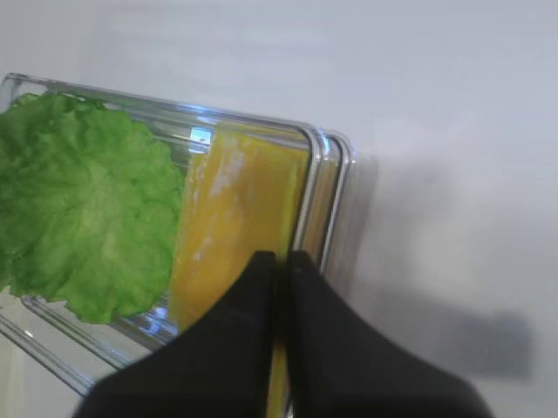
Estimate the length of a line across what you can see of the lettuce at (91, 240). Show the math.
Physical span ≈ 12.4 cm
Opposite edges: (91, 100), (91, 321)
Span in pixels = 321 − 100 = 221 px
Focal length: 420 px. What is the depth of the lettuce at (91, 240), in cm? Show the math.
Depth = focal length × physical span ÷ span in pixels = 420 × 12.4 ÷ 221 = 23.6 cm
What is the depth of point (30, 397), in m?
0.34
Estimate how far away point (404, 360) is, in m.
0.07
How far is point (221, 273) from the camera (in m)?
0.19
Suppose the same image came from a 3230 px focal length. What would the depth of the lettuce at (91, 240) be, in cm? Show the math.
Depth = focal length × physical span ÷ span in pixels = 3230 × 12.4 ÷ 221 = 181.2 cm
